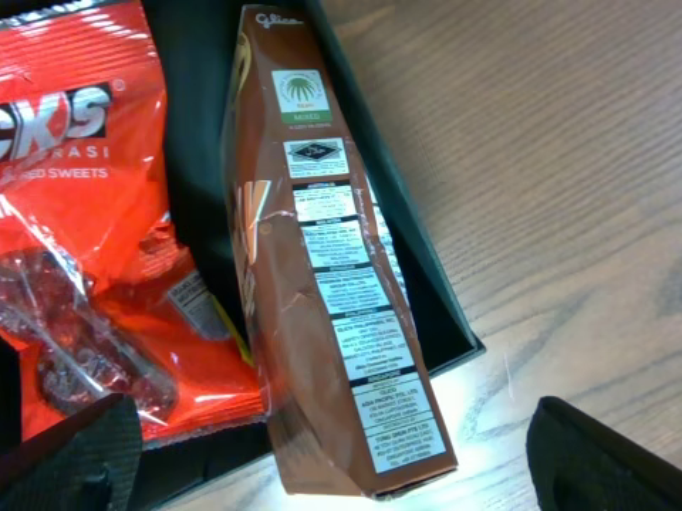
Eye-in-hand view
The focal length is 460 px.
the red snack packet at (16,213) offset left or right of the jaws:
98 millimeters left
forward reach from fingertips to the red snack packet at (16,213):
64 millimeters
sideways and up-down TCP shift to the brown snack box at (327,286):
0 millimeters right; 11 millimeters up
the brown snack box at (327,286) along-axis offset from fingertips:
36 millimeters
